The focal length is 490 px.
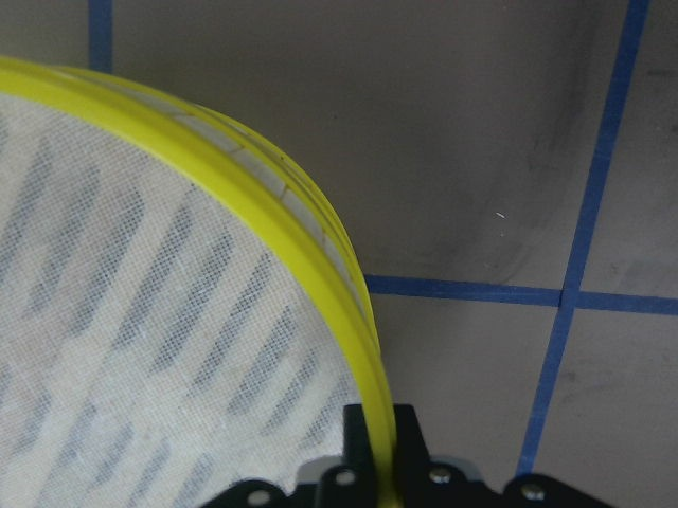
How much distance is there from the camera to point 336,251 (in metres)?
0.123

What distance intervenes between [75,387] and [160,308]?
0.133 ft

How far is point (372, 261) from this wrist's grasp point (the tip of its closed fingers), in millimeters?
106

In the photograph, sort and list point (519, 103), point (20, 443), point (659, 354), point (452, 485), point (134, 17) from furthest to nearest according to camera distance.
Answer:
point (659, 354) > point (519, 103) > point (134, 17) > point (20, 443) > point (452, 485)

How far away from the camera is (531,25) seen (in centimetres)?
22.5

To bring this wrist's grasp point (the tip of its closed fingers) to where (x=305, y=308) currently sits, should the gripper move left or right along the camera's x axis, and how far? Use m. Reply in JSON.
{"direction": "left", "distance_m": 0.022}

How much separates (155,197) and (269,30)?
0.391 ft

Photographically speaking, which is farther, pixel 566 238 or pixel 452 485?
pixel 566 238

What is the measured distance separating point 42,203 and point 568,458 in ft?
0.998

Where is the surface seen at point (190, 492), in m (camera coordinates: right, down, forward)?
(-0.053, 0.082, 0.165)

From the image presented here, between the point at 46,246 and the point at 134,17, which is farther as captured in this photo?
the point at 134,17

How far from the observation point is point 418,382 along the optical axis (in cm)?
27.2

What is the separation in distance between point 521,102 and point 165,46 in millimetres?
166

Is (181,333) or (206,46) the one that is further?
(206,46)

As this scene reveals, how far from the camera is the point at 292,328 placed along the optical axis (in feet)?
0.482

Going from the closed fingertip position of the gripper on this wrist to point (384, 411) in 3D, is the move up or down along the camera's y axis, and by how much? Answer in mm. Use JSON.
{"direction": "up", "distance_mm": 20}

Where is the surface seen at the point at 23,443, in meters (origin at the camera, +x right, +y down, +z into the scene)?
(-0.106, 0.064, 0.160)

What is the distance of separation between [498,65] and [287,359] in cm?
16.9

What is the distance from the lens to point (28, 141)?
12.8cm

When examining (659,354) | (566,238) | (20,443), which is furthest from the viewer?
(659,354)

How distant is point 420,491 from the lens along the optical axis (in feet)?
0.355

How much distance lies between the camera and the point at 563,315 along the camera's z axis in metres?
0.268

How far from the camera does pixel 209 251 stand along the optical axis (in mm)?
141

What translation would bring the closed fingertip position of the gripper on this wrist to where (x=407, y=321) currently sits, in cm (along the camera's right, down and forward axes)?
(2.2, -2.2, 10.2)

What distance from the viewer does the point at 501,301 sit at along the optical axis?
0.861ft

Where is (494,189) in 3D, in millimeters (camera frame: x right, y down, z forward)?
(75, -31, 245)
